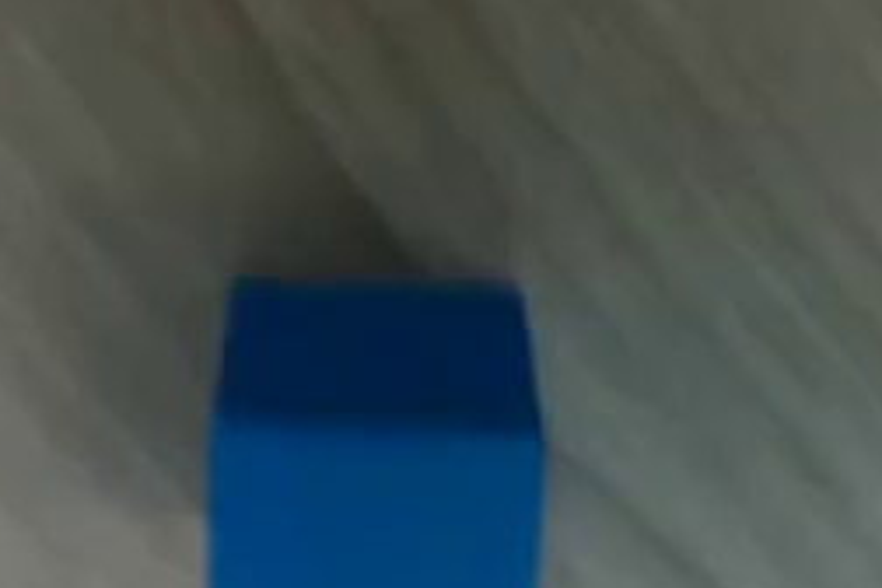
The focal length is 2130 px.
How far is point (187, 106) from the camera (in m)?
0.176
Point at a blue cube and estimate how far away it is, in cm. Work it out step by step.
Position in the image: (376, 495)
Endpoints: (211, 500), (544, 500)
Span in pixels = 544 - 211 = 333 px
Actual span: about 2.5 cm
Depth = focal length * actual span / span in pixels = 2130 * 2.5 / 333 = 16.0 cm
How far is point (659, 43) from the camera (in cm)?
17.6
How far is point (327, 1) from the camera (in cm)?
17.3
